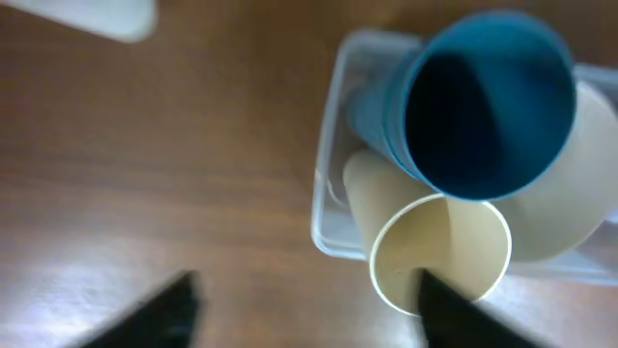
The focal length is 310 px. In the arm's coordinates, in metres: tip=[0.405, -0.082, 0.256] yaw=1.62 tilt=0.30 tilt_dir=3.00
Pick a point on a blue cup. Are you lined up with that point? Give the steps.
Blue cup: at (464, 114)
Where the gripper would land: (295, 166)
Error right in the image ≈ 0.123 m
Error up in the image ≈ 0.057 m
Image right, in the arm's axes = (cos(yaw), sin(yaw)) = (cos(1.62), sin(1.62)) = (-0.049, 0.999)
Image up, in the arm's axes = (-sin(yaw), cos(yaw)) = (-0.999, -0.049)
Move = error right · image right + error up · image up = 0.123 · (-0.049, 0.999) + 0.057 · (-0.999, -0.049) = (-0.063, 0.120) m
New position = tip + move = (0.405, -0.082) + (-0.063, 0.120) = (0.342, 0.038) m
Distance to move = √((-0.063)² + 0.120²) = 0.136 m
Lined up (within 0.02 m)? 0.136 ≥ 0.02, so no
